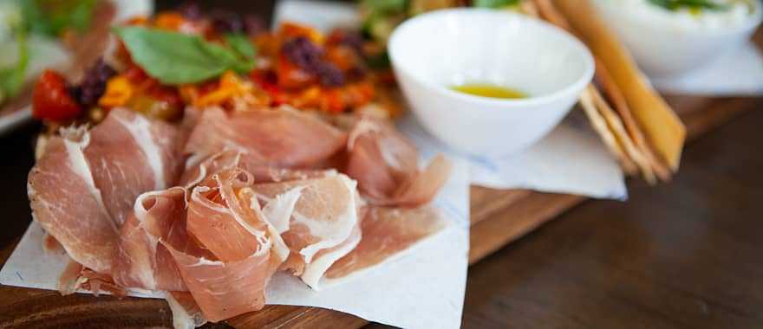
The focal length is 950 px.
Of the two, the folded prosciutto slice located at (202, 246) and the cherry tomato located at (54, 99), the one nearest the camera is the folded prosciutto slice.
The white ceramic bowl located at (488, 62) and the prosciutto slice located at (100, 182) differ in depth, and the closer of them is the prosciutto slice.
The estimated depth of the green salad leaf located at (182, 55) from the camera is 17 inches.
